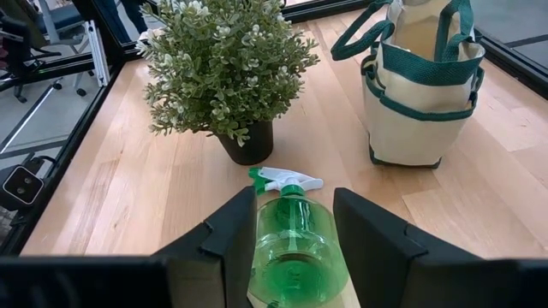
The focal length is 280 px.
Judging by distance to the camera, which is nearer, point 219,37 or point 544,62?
point 219,37

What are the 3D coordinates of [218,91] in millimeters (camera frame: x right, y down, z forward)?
(-47, -54, 242)

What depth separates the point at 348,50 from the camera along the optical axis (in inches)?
11.09

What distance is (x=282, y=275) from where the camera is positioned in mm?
211

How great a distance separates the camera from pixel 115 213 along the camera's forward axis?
0.361 m

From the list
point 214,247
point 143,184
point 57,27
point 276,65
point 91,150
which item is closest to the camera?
point 214,247

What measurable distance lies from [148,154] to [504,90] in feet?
1.749

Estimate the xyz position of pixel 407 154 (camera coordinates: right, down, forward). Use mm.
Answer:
(148, 2, 302)

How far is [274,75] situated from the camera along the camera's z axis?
0.264 m

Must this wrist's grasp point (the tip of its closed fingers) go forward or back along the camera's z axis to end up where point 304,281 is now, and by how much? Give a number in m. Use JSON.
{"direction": "forward", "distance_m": 0.103}

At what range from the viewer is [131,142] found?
0.460 m

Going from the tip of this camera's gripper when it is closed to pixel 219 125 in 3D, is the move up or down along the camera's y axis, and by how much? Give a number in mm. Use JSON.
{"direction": "up", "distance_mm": 45}

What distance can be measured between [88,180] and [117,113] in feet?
0.552

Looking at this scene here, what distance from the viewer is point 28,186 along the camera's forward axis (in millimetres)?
383

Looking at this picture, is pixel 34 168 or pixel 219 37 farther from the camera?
pixel 34 168

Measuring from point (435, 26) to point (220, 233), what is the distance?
0.426 m

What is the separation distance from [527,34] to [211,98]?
2.590m

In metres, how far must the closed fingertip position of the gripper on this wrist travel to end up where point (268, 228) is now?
0.116

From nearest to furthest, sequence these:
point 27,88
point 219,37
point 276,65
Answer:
point 219,37, point 276,65, point 27,88

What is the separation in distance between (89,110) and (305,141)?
44.8cm

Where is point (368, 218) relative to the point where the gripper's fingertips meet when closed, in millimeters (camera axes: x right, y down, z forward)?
(16, 0, -32)

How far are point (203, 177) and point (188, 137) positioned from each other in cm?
9.6

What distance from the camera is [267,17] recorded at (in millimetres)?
239

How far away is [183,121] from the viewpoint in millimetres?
268

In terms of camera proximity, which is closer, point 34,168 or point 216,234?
point 216,234

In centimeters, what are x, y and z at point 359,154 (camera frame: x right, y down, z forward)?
(11.2, 0.2, 35.8)

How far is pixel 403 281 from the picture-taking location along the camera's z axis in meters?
0.060
